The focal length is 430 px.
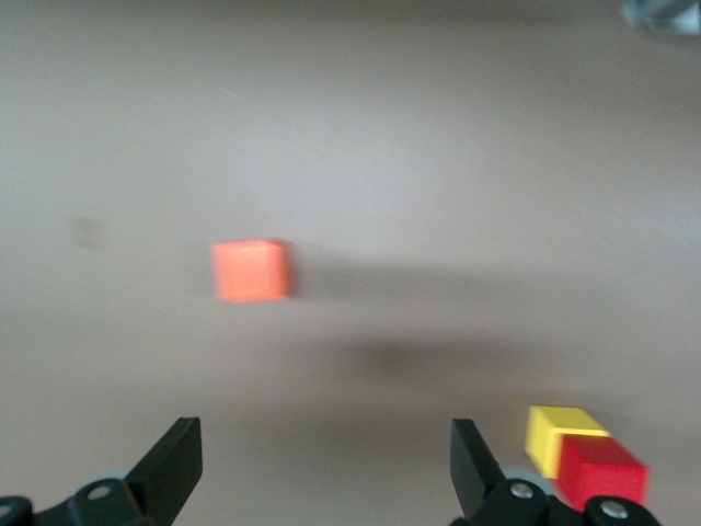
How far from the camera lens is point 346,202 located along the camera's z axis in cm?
40.2

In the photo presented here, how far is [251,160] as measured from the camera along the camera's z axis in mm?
400

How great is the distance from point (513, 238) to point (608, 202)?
0.309 ft

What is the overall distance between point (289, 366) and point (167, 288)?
0.143 meters

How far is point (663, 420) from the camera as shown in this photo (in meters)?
0.417

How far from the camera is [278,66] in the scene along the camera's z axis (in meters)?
0.390

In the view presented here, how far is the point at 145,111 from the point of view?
1.306ft

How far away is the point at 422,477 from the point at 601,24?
0.461 m

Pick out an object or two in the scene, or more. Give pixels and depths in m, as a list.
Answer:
- red block (600, 471): 0.316 m
- yellow block (559, 431): 0.370 m

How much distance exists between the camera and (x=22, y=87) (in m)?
0.399

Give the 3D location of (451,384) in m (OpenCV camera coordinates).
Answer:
(0.097, 0.115, 0.419)

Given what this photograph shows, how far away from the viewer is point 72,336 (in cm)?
42.6

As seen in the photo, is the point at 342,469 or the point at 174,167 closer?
the point at 174,167

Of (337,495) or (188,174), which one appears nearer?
(188,174)

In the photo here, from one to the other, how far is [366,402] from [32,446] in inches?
13.90

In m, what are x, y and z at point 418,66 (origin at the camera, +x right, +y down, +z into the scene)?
(0.059, -0.184, 0.386)

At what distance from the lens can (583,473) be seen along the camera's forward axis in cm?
32.1
